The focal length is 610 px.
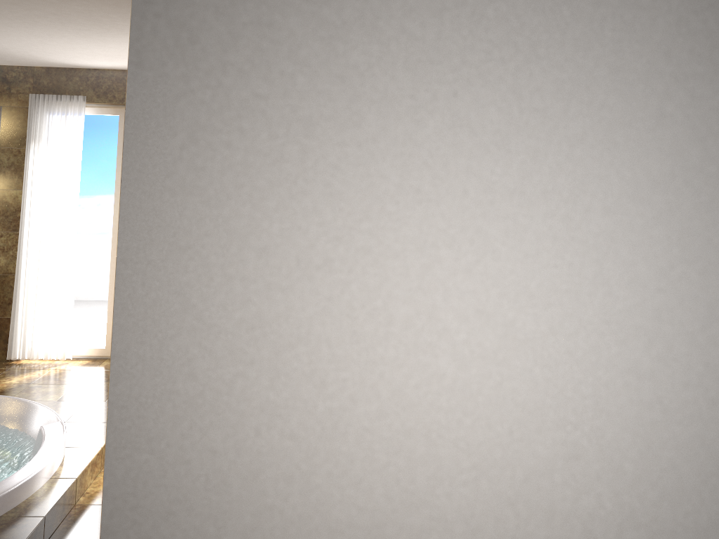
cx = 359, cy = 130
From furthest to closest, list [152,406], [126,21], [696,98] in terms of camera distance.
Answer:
[126,21]
[696,98]
[152,406]

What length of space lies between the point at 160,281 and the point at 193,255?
0.10 metres

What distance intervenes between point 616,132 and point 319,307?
88 centimetres

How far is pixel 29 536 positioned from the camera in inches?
98.3

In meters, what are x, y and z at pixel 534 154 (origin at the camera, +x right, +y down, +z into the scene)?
(0.45, 0.06, 1.55)

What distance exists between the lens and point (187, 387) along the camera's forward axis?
57.7 inches

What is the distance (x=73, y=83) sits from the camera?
5.27 meters

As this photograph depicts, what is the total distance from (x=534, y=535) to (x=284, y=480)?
0.63 m

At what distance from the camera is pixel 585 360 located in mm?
1520

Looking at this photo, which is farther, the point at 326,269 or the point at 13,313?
the point at 13,313

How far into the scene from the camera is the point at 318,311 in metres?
1.50

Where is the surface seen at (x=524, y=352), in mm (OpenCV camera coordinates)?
(411, 556, 1514)

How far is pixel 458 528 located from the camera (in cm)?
148

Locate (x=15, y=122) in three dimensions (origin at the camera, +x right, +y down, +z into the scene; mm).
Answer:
(-2965, -65, 5225)

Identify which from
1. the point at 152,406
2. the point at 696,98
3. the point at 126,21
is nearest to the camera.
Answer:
the point at 152,406

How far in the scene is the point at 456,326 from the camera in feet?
4.95

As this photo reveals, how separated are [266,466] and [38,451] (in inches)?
89.2

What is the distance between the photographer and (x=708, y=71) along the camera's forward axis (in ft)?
5.22

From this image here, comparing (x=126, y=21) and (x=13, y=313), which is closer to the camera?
(x=126, y=21)

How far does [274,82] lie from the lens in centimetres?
153

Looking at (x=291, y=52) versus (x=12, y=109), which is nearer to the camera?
(x=291, y=52)

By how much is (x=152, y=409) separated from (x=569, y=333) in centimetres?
104

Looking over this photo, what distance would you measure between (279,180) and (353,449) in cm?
68
